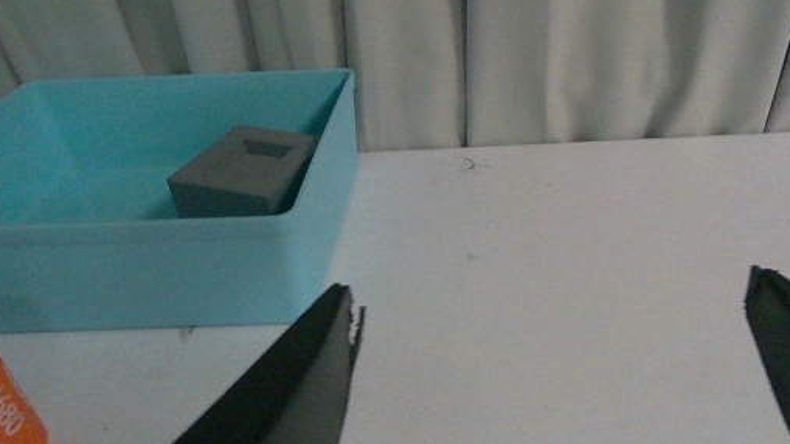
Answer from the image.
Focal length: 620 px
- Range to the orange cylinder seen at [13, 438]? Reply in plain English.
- Somewhere near 34.1 cm.
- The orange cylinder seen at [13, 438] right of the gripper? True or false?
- false
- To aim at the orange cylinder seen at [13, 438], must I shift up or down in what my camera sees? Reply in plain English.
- Go down.
